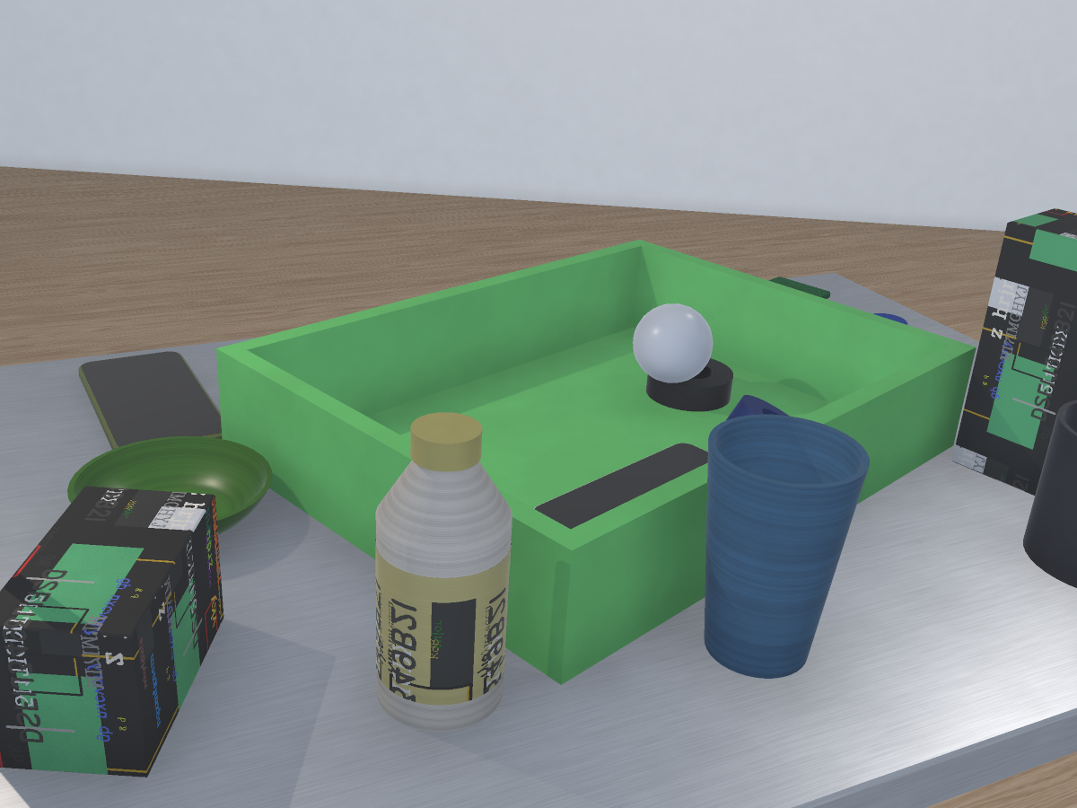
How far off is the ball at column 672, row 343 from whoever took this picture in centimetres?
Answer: From where the picture was taken, the ball at column 672, row 343 is about 79.3 cm away.
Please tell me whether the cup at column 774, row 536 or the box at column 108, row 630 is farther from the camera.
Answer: Looking at the cup at column 774, row 536 and the box at column 108, row 630, the one further back is the cup.
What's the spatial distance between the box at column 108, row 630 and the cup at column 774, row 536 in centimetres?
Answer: Measured in 3D, the distance from the box at column 108, row 630 to the cup at column 774, row 536 is 28.5 cm.
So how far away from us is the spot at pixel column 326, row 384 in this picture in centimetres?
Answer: In this image, the depth of the spot at pixel column 326, row 384 is roughly 75.8 cm.
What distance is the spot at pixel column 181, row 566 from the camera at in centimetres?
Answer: The camera sees the spot at pixel column 181, row 566 at a depth of 50.4 cm.
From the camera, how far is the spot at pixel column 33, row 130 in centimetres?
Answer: Along the camera's viewing axis, the spot at pixel column 33, row 130 is 395.4 cm out.
